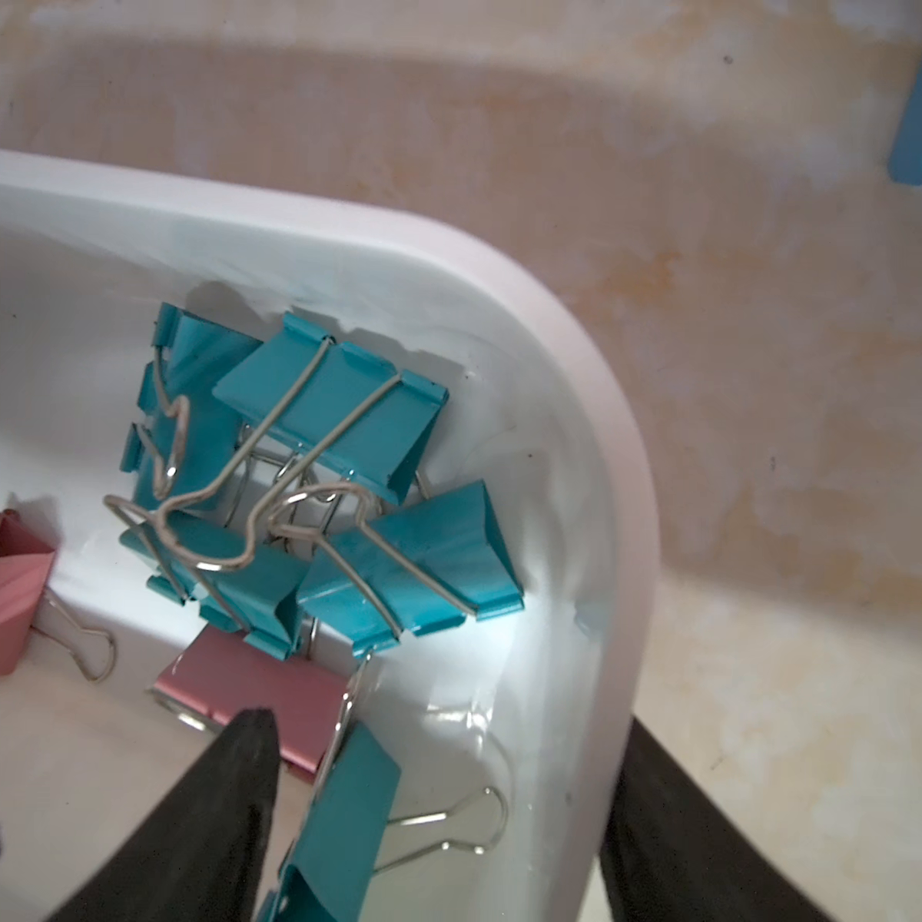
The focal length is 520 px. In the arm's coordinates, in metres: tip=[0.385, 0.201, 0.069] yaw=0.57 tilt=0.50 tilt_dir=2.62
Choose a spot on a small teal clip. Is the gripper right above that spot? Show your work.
Small teal clip: at (375, 452)
Where the gripper would land: (468, 635)
Offset right in the picture ≈ -0.024 m
Offset up in the picture ≈ 0.050 m
Picture right, in the arm's axes = (cos(yaw), sin(yaw)) = (cos(0.57), sin(0.57)) = (0.842, 0.540)
Picture up, in the arm's axes = (-sin(yaw), cos(yaw)) = (-0.540, 0.842)
Move = offset right × picture right + offset up × picture up = -0.024 × (0.842, 0.540) + 0.050 × (-0.540, 0.842) = (-0.047, 0.029) m
New position = tip + move = (0.385, 0.201) + (-0.047, 0.029) = (0.338, 0.230) m
Length of the move = √((-0.047)² + 0.029²) = 0.055 m
Lined up (within 0.02 m)? 0.055 ≥ 0.02, so no
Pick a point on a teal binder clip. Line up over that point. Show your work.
Teal binder clip: at (421, 568)
Where the gripper would land: (468, 635)
Offset right in the picture ≈ -0.010 m
Offset up in the picture ≈ 0.021 m
Picture right, in the arm's axes = (cos(yaw), sin(yaw)) = (cos(0.57), sin(0.57)) = (0.842, 0.540)
Picture up, in the arm's axes = (-sin(yaw), cos(yaw)) = (-0.540, 0.842)
Move = offset right × picture right + offset up × picture up = -0.010 × (0.842, 0.540) + 0.021 × (-0.540, 0.842) = (-0.020, 0.012) m
New position = tip + move = (0.385, 0.201) + (-0.020, 0.012) = (0.365, 0.213) m
Length of the move = √((-0.020)² + 0.012²) = 0.023 m
Lined up to begin with (within 0.02 m)? 0.023 ≥ 0.02, so no
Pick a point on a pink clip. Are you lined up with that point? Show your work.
Pink clip: at (221, 680)
Where the gripper would land: (468, 635)
Offset right in the picture ≈ -0.072 m
Offset up in the picture ≈ -0.013 m
Picture right, in the arm's axes = (cos(yaw), sin(yaw)) = (cos(0.57), sin(0.57)) = (0.842, 0.540)
Picture up, in the arm's axes = (-sin(yaw), cos(yaw)) = (-0.540, 0.842)
Move = offset right × picture right + offset up × picture up = -0.072 × (0.842, 0.540) + (-0.013) × (-0.540, 0.842) = (-0.054, -0.050) m
New position = tip + move = (0.385, 0.201) + (-0.054, -0.050) = (0.331, 0.151) m
Length of the move = √((-0.054)² + (-0.050)²) = 0.074 m
Lined up (within 0.02 m)? 0.074 ≥ 0.02, so no
